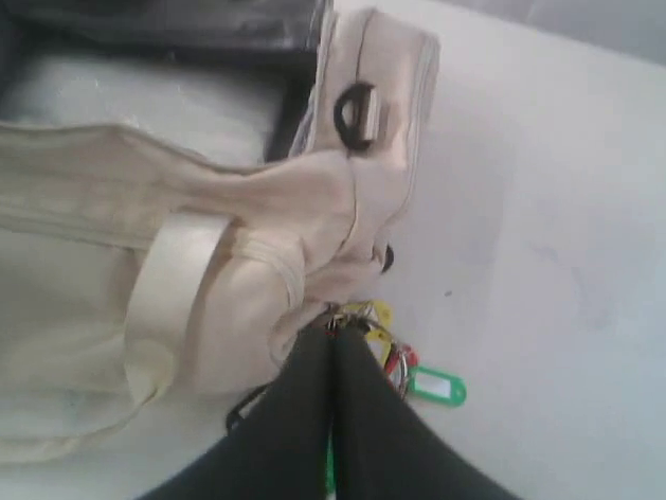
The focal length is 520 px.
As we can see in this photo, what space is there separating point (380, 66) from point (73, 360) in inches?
10.80

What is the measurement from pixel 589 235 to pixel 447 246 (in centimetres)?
13.7

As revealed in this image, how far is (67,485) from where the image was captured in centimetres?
34.2

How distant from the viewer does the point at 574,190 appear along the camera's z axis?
1.713 ft

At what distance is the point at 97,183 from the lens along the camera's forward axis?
11.81 inches

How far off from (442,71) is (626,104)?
0.21 metres

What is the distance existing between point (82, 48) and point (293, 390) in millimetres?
456

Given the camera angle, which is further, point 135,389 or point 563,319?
point 563,319

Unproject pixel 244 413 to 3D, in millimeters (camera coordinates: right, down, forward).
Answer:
(-62, 114, 373)

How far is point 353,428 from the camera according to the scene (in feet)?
0.26

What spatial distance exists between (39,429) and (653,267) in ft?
1.63

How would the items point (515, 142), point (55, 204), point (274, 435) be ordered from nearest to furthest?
point (274, 435) → point (55, 204) → point (515, 142)

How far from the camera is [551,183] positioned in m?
0.53

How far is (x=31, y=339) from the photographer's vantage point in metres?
0.30

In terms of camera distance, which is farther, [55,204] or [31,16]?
[31,16]

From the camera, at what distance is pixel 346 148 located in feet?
1.16

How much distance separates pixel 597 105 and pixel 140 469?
586 millimetres

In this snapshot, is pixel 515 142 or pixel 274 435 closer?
pixel 274 435

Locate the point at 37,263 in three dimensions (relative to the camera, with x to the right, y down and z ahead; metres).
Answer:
(-0.160, 0.007, 0.285)

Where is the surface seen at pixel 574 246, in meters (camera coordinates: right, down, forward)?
(0.221, -0.004, 0.482)

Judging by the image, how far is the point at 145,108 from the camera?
0.43 m

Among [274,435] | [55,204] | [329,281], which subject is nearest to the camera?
[274,435]

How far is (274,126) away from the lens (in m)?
0.43
